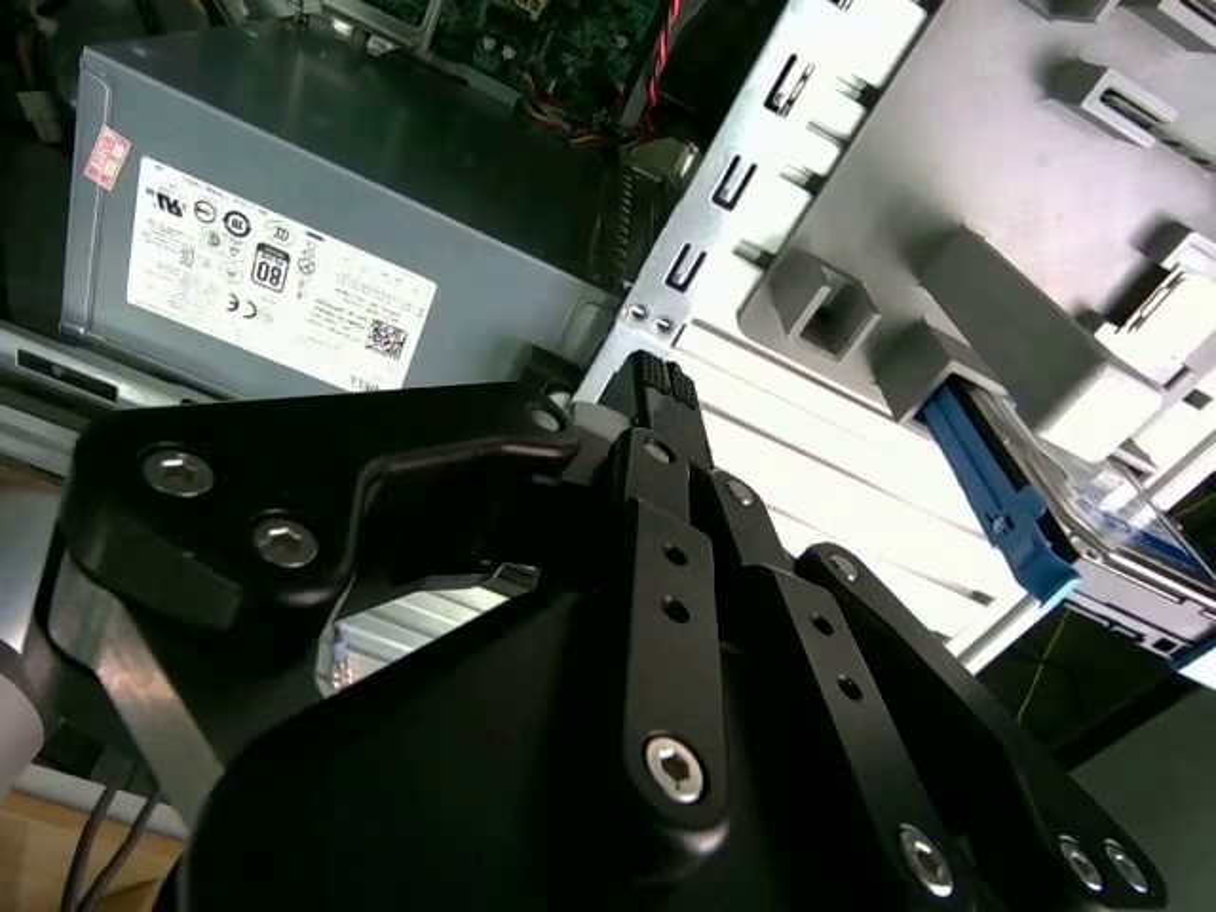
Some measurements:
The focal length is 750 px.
The true length of the grey holder block at column 1091, row 90, not its pixel size, is 1.6 inches.
Judging by eye, the grey holder block at column 1091, row 90 is 11.0 inches from the camera.
